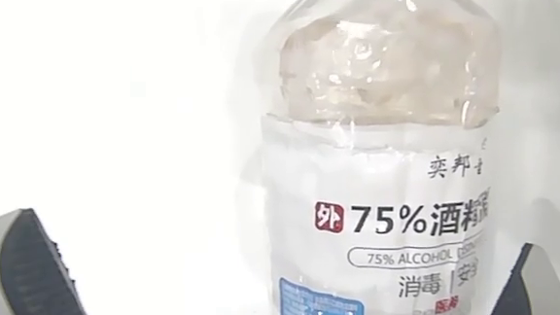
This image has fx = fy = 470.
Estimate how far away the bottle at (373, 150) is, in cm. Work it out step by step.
Real size ~ 5.0 cm
Opposite edges: (264, 147), (490, 155)
Apparent size = sqrt((490 - 264)**2 + (155 - 147)**2) = 226 px
Depth = focal length * real size / apparent size = 470 * 5.0 / 226 = 10.4 cm
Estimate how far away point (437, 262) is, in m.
0.103
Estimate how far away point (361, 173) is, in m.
0.097
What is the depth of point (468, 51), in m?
0.098
